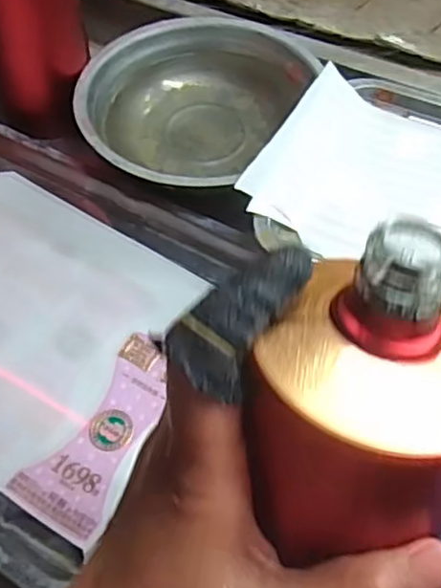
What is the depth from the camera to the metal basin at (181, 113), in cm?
56.3
